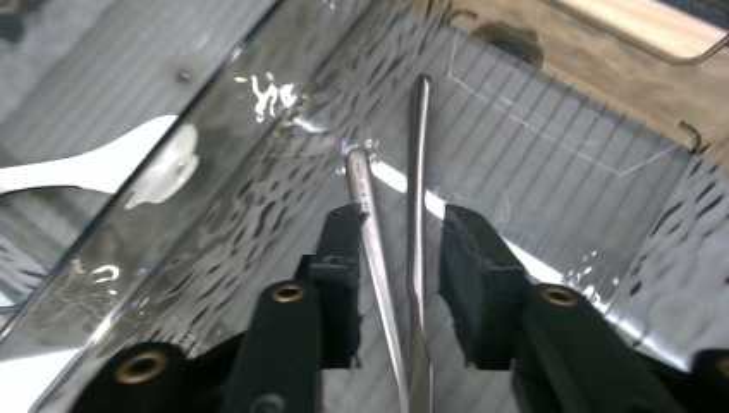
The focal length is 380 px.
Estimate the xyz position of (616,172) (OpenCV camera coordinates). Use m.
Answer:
(0.127, -0.017, 0.187)

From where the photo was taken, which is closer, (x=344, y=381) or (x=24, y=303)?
(x=24, y=303)

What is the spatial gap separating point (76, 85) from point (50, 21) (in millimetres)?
36

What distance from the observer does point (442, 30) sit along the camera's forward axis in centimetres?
21.4

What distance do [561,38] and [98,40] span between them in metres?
0.268

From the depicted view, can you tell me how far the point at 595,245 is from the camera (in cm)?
18.0

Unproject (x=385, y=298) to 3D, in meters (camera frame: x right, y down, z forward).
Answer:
(0.011, 0.044, 0.180)

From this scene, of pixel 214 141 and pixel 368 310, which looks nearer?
pixel 214 141

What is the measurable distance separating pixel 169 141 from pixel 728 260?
197 mm

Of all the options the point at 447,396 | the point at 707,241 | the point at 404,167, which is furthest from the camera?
the point at 404,167

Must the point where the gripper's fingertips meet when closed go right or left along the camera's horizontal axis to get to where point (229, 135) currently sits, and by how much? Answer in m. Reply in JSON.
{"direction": "left", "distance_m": 0.063}

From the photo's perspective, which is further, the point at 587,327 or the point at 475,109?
the point at 475,109

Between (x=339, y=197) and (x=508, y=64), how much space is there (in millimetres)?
119

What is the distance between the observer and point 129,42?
0.744 ft

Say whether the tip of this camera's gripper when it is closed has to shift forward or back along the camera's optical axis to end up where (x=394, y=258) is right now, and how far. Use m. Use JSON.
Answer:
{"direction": "forward", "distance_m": 0.073}

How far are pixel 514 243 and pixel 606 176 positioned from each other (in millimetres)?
59

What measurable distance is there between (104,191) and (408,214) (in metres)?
0.167

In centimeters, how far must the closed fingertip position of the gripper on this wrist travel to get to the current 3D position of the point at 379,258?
7.4

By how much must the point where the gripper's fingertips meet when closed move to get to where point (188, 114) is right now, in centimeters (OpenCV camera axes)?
(-7.0, -3.9, 1.8)

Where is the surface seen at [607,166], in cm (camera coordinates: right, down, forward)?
(12.4, -2.1, 18.9)

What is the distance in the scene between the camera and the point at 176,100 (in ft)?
0.705

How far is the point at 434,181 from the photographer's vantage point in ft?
0.634

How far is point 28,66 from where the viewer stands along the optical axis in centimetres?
21.7

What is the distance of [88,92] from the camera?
22.0 centimetres

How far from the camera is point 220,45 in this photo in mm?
221

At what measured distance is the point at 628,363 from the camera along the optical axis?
5.3 cm

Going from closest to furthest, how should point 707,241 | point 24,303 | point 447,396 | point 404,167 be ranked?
point 24,303 → point 707,241 → point 447,396 → point 404,167
